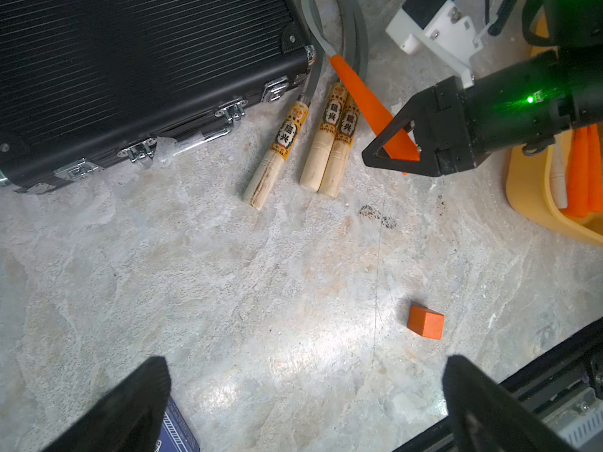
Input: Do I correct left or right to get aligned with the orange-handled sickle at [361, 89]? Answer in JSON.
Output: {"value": "right"}
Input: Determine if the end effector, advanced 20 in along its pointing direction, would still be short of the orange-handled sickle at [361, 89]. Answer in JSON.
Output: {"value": false}
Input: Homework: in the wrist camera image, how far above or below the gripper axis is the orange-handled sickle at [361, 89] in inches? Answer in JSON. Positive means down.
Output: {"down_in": -2.3}
